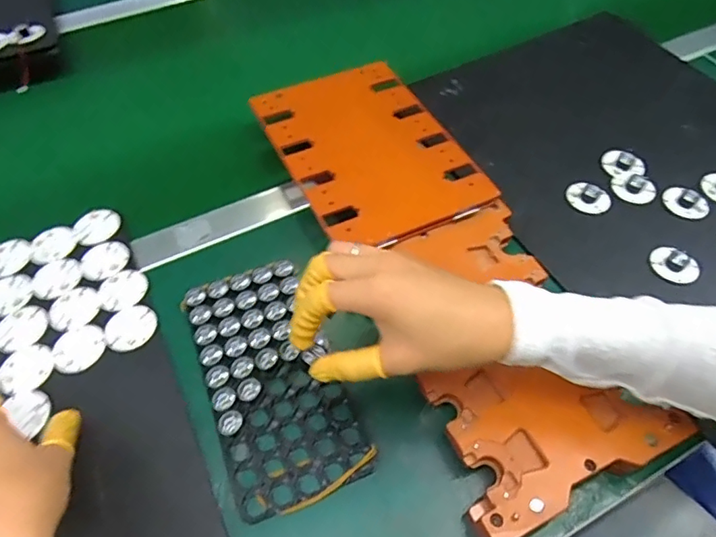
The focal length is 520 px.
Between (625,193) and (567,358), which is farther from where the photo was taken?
(625,193)

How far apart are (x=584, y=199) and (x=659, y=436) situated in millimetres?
240

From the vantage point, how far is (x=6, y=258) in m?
0.474

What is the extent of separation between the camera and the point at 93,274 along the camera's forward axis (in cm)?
46.5

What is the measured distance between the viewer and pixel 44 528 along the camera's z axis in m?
0.250

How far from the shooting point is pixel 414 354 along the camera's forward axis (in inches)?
12.19

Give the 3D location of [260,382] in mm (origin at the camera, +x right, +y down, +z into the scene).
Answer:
(-76, 88, 408)

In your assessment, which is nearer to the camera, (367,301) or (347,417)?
(367,301)

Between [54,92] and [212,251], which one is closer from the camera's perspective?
[212,251]

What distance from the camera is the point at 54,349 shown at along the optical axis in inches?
16.70

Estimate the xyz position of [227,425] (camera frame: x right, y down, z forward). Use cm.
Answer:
(-9.6, 11.5, 38.4)

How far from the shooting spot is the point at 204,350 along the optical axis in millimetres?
419

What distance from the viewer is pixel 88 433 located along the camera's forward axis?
39.4 centimetres

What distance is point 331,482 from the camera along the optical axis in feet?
1.222

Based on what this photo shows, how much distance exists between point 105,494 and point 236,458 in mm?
94

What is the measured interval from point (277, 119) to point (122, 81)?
24.3 centimetres

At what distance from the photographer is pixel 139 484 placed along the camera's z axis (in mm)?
383

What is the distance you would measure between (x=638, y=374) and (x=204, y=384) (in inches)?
11.95

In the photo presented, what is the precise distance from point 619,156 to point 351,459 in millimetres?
408

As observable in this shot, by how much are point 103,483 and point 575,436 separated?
1.109 feet

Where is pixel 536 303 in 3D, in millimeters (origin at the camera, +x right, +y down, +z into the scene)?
(108, 21, 318)

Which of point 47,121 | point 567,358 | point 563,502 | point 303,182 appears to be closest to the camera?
point 567,358

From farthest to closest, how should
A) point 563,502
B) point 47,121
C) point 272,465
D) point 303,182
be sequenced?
point 47,121 > point 303,182 > point 272,465 > point 563,502
